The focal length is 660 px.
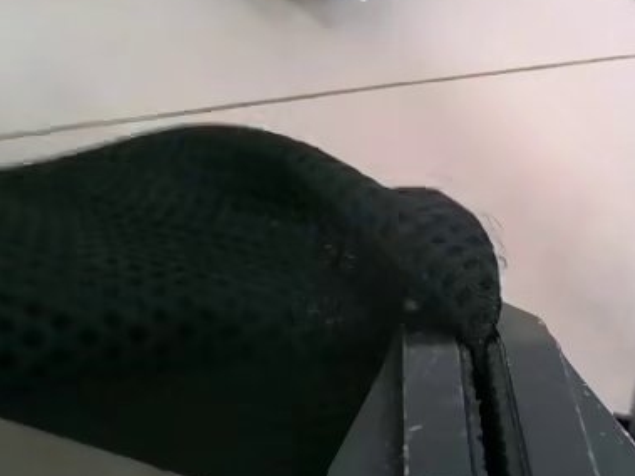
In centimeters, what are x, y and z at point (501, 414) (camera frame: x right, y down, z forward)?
(1.9, 1.8, 6.5)

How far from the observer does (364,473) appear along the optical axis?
0.06 meters

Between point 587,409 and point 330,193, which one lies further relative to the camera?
point 330,193

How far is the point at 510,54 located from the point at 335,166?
0.857 feet

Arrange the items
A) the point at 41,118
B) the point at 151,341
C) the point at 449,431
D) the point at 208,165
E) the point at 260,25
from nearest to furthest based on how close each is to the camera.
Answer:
the point at 449,431
the point at 151,341
the point at 208,165
the point at 41,118
the point at 260,25

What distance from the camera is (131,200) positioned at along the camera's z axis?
0.11 meters

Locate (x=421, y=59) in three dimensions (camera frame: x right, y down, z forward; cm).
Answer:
(4.7, -7.9, 29.2)

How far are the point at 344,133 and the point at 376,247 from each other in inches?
6.06

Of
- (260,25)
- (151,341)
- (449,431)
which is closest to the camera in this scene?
(449,431)

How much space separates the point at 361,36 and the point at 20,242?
0.731ft

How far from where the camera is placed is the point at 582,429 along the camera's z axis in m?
0.06

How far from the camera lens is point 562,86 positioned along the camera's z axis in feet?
1.11

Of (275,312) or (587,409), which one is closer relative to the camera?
(587,409)

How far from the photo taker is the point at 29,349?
0.08m

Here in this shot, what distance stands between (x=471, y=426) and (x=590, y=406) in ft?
0.04

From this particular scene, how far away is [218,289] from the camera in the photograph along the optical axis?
90 mm

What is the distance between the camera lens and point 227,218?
0.10 meters

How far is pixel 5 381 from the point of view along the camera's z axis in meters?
0.08

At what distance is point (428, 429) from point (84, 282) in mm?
48

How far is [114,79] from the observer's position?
213 millimetres

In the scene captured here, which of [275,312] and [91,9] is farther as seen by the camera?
[91,9]

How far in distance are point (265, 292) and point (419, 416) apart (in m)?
0.03

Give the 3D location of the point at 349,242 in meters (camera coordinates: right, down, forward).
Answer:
(0.005, 0.001, 0.093)
